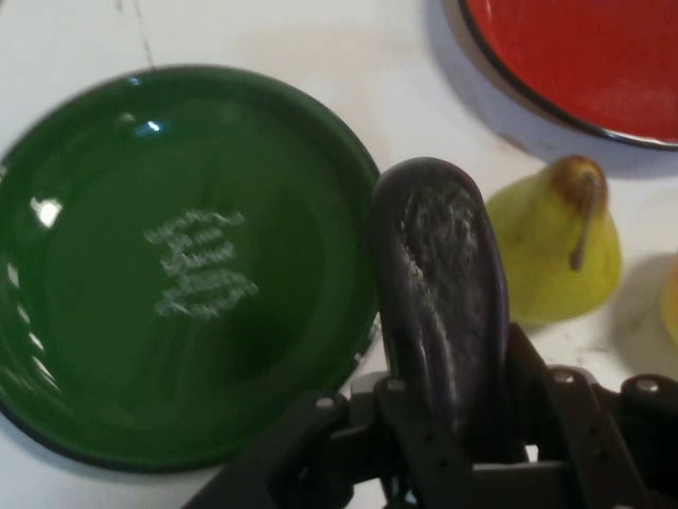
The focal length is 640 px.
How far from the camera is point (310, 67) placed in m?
0.406

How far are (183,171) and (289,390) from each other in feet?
0.466

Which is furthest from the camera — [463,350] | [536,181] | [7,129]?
[7,129]

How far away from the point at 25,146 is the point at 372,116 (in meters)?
0.197

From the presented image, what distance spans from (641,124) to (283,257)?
8.77 inches

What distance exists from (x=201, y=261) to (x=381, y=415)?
242mm

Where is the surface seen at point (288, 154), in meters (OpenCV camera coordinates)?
(-0.030, -0.058, 0.372)

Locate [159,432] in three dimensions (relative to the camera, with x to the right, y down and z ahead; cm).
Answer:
(-8.7, 8.7, 31.3)

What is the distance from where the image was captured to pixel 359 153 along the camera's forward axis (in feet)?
1.155

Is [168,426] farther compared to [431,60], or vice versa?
[431,60]

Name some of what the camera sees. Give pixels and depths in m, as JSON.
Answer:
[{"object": "pear", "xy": [556, 255], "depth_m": 0.293}, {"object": "green plate", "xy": [96, 319], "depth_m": 0.337}, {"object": "eggplant", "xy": [442, 277], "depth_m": 0.167}]

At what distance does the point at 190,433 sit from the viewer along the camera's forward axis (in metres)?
0.313

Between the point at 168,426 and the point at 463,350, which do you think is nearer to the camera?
the point at 463,350

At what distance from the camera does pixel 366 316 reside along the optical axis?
0.320 m

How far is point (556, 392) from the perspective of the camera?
0.411ft

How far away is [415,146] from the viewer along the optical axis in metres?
0.389

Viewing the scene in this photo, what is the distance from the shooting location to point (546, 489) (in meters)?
0.105

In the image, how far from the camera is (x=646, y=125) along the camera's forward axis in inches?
14.88
